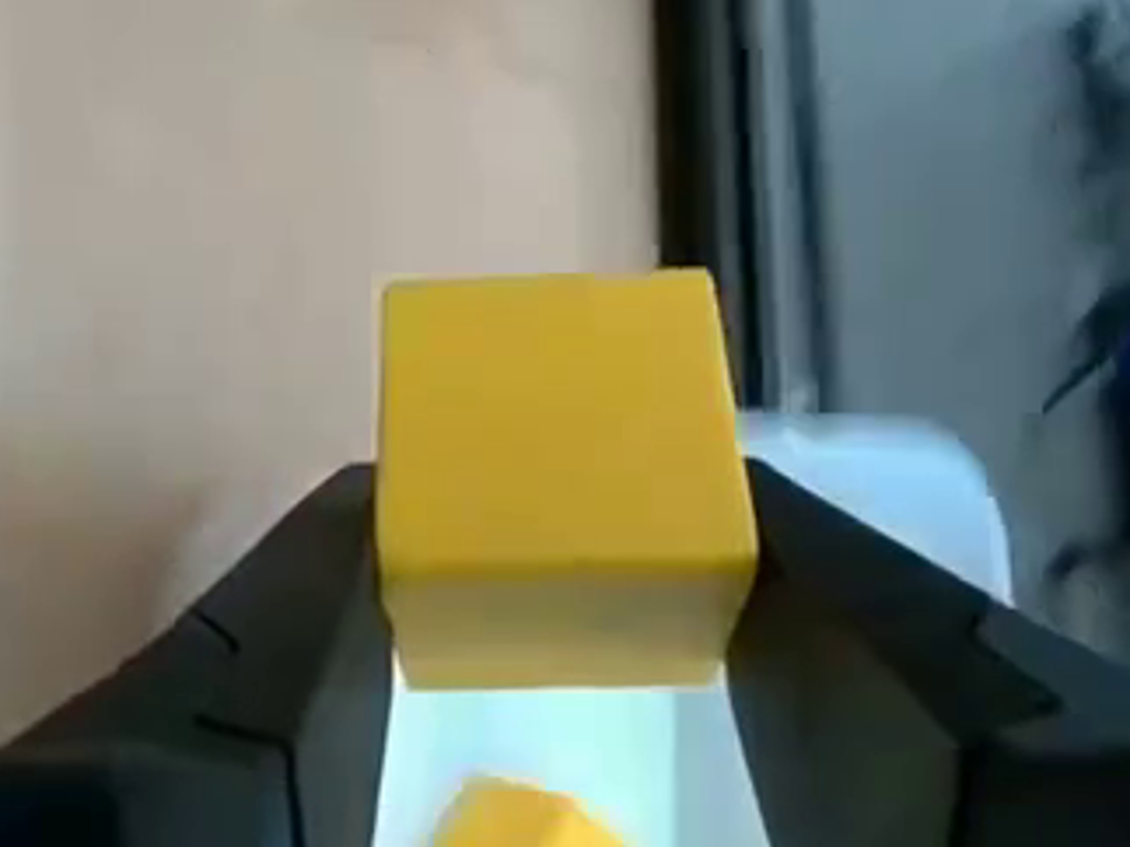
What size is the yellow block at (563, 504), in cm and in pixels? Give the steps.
Physical span ≈ 3.7 cm
Edge pixels: (553, 276), (571, 685)
Span in the image = √((571 − 553)² + (685 − 276)²) = 409 px
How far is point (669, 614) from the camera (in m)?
0.091
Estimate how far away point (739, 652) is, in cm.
9.1
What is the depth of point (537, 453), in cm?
9.0
